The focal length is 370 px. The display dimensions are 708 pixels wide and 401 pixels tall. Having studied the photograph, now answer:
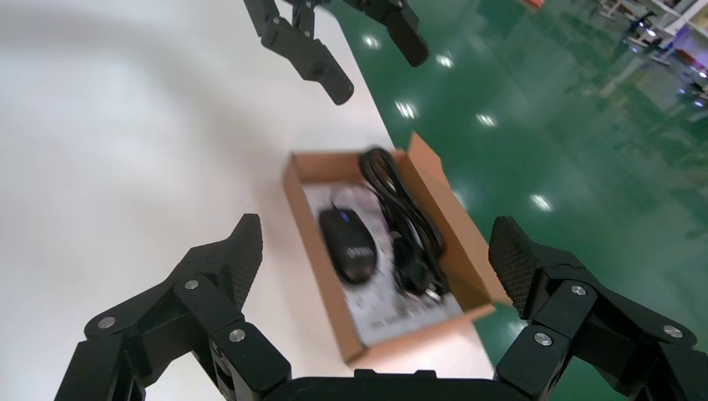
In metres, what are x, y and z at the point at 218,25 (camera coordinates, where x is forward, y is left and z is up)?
(0.623, 0.238, 0.308)

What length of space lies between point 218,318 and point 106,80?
52.5 centimetres

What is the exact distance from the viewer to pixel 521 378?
0.234 ft

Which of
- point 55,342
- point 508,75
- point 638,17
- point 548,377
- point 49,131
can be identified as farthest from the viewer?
point 638,17

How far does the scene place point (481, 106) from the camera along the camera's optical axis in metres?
2.277

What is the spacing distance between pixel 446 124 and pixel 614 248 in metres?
1.075

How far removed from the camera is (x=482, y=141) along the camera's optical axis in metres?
2.054

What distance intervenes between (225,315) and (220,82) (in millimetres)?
525

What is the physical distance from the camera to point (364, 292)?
15.86 inches

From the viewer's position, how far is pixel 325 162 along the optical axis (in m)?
0.451

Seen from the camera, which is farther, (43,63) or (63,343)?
(43,63)

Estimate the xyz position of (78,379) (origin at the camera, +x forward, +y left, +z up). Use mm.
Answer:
(70, 54, -34)

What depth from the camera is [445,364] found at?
38.0 cm

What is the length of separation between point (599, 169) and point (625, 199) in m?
0.236

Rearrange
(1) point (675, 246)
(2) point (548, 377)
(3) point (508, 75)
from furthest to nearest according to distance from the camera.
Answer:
(3) point (508, 75) → (1) point (675, 246) → (2) point (548, 377)

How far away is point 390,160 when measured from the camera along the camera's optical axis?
0.470 meters

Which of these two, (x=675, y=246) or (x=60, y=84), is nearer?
(x=60, y=84)

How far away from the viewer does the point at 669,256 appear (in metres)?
1.945

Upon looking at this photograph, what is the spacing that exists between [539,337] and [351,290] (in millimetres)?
327

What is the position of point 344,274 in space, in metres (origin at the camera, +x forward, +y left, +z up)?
(0.398, 0.013, -0.076)

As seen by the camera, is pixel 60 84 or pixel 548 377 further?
pixel 60 84

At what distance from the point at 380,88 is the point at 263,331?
1.876 meters

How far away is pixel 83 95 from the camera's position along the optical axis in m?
0.448
